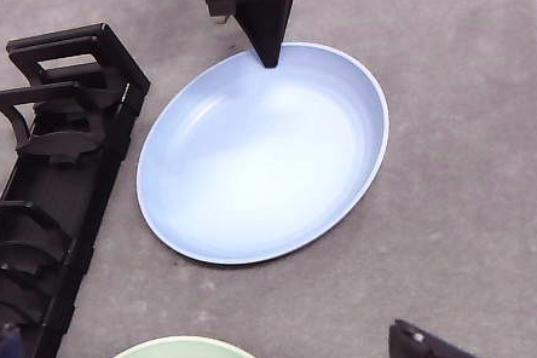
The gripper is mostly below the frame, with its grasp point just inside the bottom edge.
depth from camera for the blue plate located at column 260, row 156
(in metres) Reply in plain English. Roughly 0.433 metres.
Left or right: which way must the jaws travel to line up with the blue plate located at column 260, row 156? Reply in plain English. right
